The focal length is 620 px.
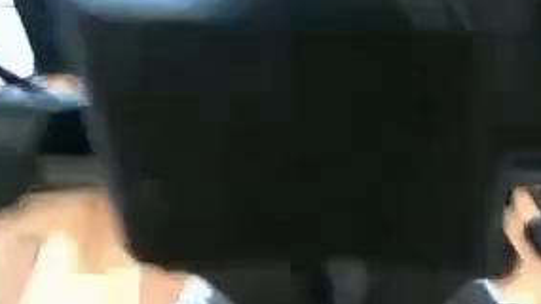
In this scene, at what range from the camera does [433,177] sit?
0.08 m

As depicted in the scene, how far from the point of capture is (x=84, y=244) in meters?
0.37

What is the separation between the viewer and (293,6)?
79mm

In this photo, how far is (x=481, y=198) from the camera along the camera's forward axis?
0.276 feet

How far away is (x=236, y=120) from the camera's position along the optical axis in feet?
0.28
